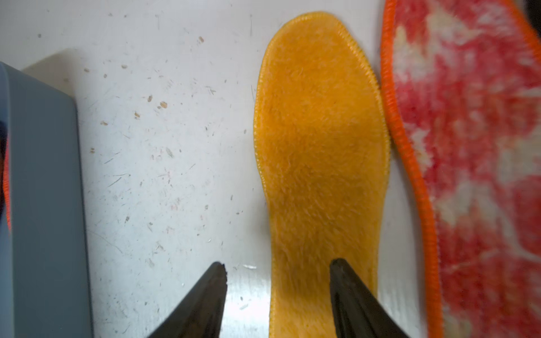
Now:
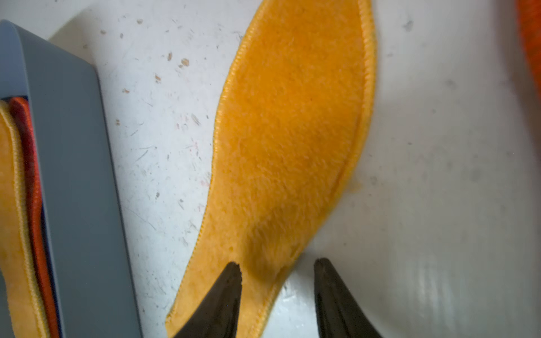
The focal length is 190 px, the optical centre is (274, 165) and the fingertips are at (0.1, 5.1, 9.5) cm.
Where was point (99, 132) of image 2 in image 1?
[72, 159]
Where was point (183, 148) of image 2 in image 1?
[156, 177]
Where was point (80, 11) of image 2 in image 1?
[65, 49]
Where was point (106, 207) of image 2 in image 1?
[71, 231]
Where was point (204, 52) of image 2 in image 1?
[181, 98]
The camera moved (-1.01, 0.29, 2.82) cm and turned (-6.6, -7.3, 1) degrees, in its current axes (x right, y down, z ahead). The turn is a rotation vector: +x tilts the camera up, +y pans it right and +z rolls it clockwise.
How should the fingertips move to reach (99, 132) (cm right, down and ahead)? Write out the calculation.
Match in image 1: (72, 159)
Lens distortion: small
With the camera's turn undone = (72, 159) rotated by (6.6, 7.3, -1) degrees = (116, 142)
Shift in x = 116 − 99 = 17 px
Pixels from centre = 116 − 274 = -158 px
Depth = (focal length × move right − pixels from centre × move ahead) / shift = (190 × (-1.01) − (-158) × 2.82) / 17 = (-191.9 − (-445.56)) / 17 = 253.66 / 17 = 14.9 cm
Right of the camera ≈ -13.9 cm
Down from the camera ≈ -2.4 cm
From the fingertips = (right, down, depth) − fingertips = (-13.9, -2.4, 14.9) − (0.1, 5.1, 9.5) = (-14.0, -7.5, 5.4) cm
Would the fingertips close on that exact spot? no
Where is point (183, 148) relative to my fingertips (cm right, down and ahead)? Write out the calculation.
Match in image 1: (156, 177)
Lens distortion: small
With the camera's turn undone = (156, 177) rotated by (6.6, 7.3, -1) degrees = (187, 157)
Shift in y = 157 − 148 = 9 px, too small to triangulate
Depth ≈ 12.7 cm
Right of the camera = (x − centre x) × depth / focal length = (183 − 274) × 12.7 / 190 = -6.1 cm
Down from the camera = (y − centre y) × depth / focal length = (148 − 165) × 12.7 / 190 = -1.1 cm
From the fingertips = (right, down, depth) − fingertips = (-6.1, -1.1, 12.7) − (0.1, 5.1, 9.5) = (-6.2, -6.2, 3.2) cm
Would the fingertips close on that exact spot? no
